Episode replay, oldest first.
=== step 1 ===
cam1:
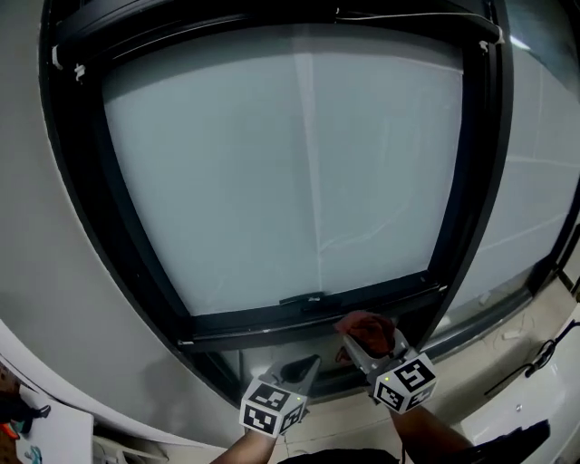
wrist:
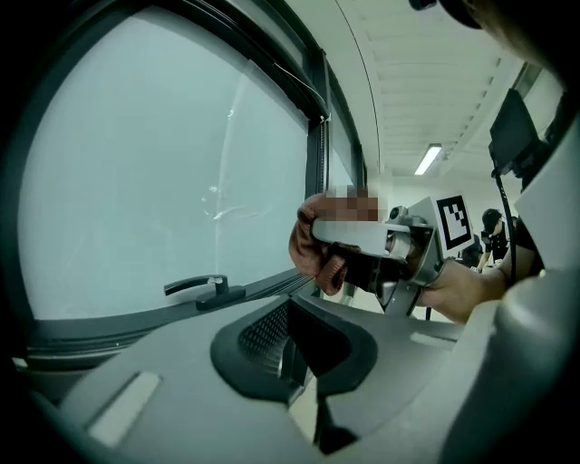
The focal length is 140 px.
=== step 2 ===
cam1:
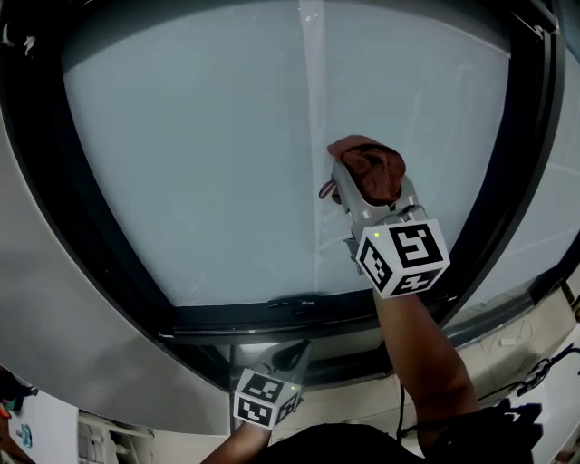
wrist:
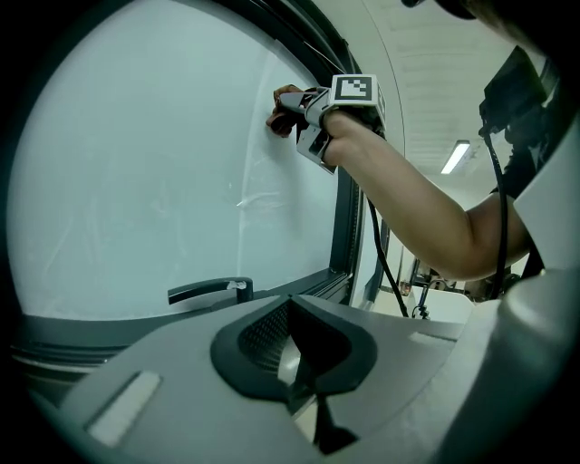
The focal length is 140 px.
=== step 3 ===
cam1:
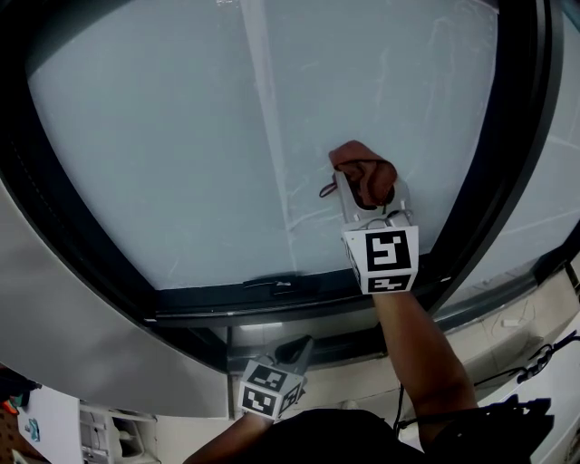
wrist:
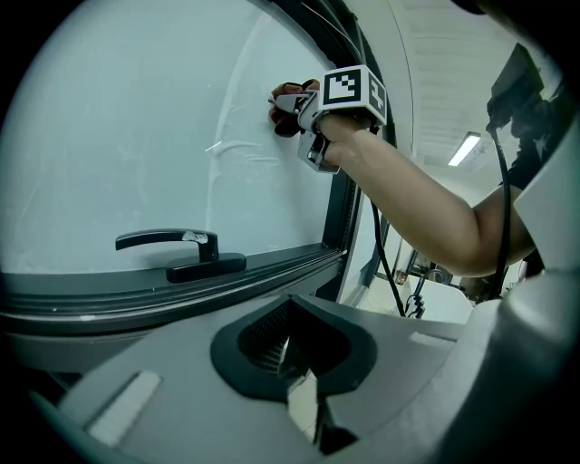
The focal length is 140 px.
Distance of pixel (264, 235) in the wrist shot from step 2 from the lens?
Looks like 27.7 cm.
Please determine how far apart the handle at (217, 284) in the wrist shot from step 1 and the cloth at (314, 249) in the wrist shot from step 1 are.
I get 21.7 cm.
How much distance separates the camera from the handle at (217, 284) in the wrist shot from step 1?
24.9 cm or so.
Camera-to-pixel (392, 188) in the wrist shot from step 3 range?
14.7 cm from the camera.
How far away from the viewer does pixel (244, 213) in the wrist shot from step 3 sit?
Estimated at 24.6 cm.
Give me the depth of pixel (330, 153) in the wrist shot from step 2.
Pixel (330, 153) in the wrist shot from step 2 sits about 18.8 cm away.
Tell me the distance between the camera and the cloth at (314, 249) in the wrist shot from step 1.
Around 15.1 cm.
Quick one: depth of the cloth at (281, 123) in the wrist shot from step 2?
I'd estimate 22.5 cm.
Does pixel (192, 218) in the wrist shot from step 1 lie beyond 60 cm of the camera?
no
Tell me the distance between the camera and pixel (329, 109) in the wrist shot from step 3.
That's 14.0 cm.
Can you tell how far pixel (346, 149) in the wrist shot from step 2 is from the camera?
16.9 cm or so.
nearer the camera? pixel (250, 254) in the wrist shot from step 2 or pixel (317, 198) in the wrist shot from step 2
Pixel (250, 254) in the wrist shot from step 2 is nearer the lens.
